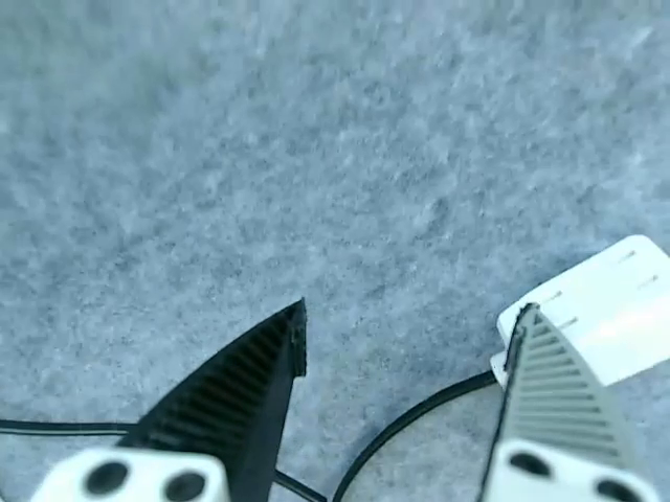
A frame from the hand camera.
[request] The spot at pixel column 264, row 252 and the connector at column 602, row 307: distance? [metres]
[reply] 0.094 m.
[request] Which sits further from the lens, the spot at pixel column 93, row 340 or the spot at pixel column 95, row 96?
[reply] The spot at pixel column 93, row 340.
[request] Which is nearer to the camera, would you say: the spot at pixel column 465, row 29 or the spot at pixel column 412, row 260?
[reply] The spot at pixel column 465, row 29.
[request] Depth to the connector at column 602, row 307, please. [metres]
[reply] 0.125 m.
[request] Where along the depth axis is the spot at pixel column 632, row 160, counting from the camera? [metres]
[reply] 0.129 m.
